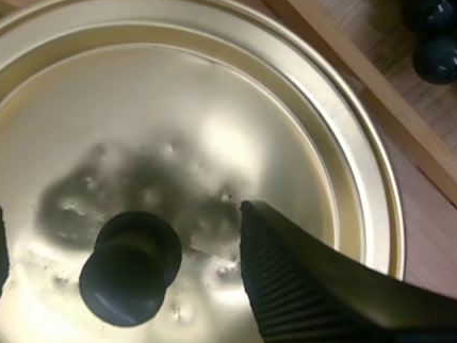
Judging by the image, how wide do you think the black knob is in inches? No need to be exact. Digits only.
1

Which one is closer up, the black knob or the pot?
black knob

